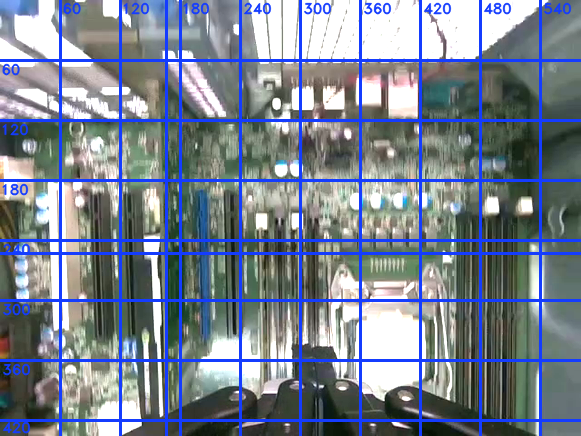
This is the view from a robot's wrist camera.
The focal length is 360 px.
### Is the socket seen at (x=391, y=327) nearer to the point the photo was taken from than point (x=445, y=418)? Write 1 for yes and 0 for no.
0

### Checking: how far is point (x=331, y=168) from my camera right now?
22.4 cm

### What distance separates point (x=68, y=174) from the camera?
22.1 cm

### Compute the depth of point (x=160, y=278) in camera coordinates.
15.6 cm

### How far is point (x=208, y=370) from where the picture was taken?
22.6 cm

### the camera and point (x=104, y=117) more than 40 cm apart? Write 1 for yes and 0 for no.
0

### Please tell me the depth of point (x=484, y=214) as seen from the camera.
21.3 cm

